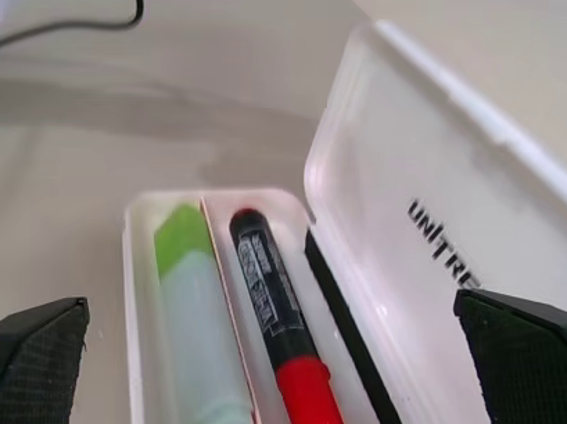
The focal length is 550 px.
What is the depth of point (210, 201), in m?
0.269
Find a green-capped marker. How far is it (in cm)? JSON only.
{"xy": [192, 322], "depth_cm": 20.9}
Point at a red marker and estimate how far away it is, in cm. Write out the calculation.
Pixel: (282, 324)
Opposite edges: (263, 342), (308, 328)
Size in the image = √((308 − 263)² + (342 − 328)²) = 47 px
Real size ≈ 1.8 cm
Distance from the camera = focal length × real size / size in the image = 550 × 1.8 / 47 = 21.1 cm
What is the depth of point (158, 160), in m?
0.329
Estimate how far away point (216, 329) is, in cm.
20.4
